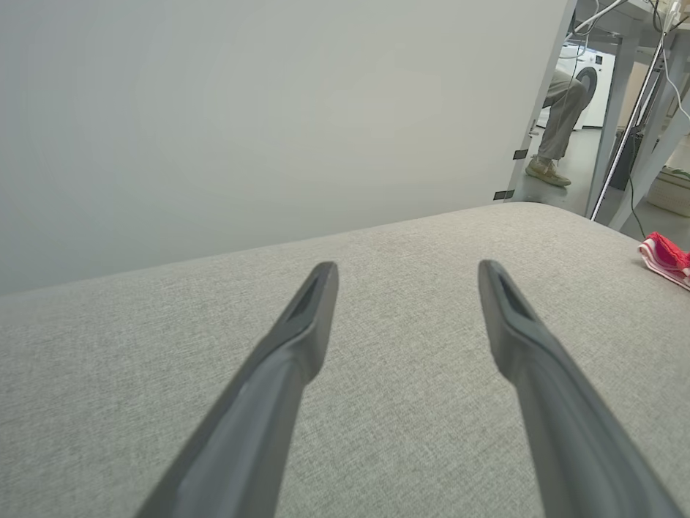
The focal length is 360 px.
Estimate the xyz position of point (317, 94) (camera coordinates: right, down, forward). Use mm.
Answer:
(-38, -229, 497)

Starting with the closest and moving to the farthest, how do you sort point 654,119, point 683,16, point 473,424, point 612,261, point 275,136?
point 473,424
point 612,261
point 275,136
point 683,16
point 654,119

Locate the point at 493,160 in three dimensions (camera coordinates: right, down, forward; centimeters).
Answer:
(30.7, -20.4, 70.1)

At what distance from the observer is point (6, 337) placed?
0.23 m

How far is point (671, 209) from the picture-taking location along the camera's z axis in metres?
1.71

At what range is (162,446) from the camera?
0.17m

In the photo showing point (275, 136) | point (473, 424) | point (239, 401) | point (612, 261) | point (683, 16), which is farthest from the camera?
point (683, 16)

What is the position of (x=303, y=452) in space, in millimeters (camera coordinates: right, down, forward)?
(-19, 89, 171)

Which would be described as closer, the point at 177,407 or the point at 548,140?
the point at 177,407

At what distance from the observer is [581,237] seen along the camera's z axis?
422mm

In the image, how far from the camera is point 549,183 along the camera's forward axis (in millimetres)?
1858

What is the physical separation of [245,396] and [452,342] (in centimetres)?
19.3

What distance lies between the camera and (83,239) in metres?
0.49

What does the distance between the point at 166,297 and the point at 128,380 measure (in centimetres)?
7.9

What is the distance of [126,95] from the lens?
421mm

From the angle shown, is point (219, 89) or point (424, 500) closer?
point (424, 500)

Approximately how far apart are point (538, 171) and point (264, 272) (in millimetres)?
2056

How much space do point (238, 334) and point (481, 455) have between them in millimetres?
157

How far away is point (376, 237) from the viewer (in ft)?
1.26

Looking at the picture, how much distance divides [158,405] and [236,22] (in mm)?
417

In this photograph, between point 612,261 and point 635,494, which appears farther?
point 612,261

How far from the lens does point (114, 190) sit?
0.47 metres

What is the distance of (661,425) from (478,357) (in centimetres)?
11.4
